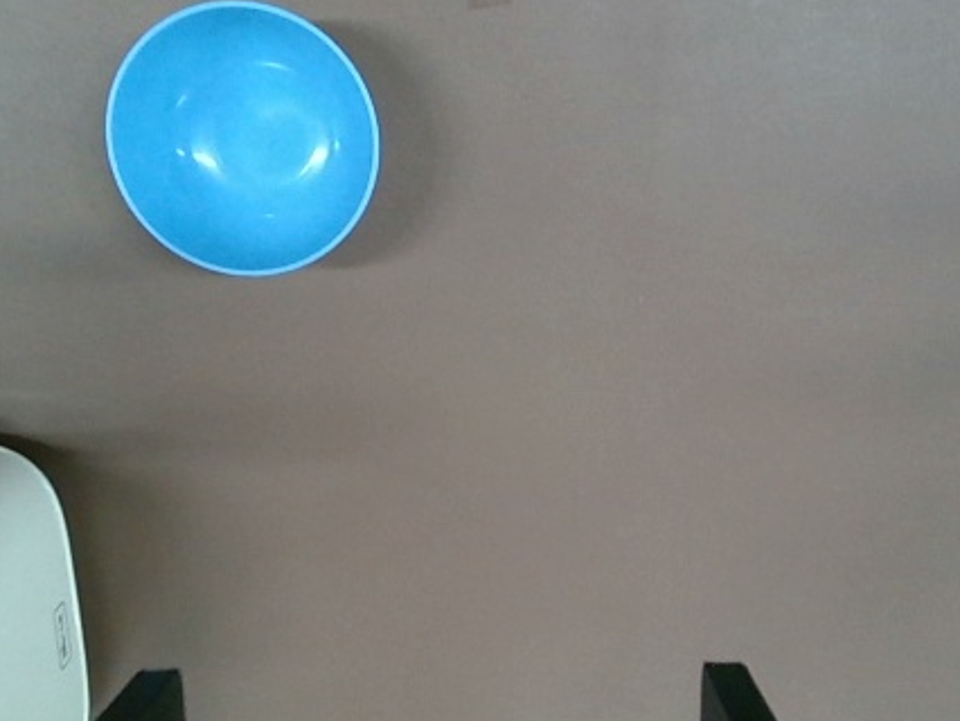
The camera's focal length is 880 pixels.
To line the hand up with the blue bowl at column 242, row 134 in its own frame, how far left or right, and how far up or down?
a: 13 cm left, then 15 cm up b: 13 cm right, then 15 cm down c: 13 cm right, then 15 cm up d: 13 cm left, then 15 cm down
a
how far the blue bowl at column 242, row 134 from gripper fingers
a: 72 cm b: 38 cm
b
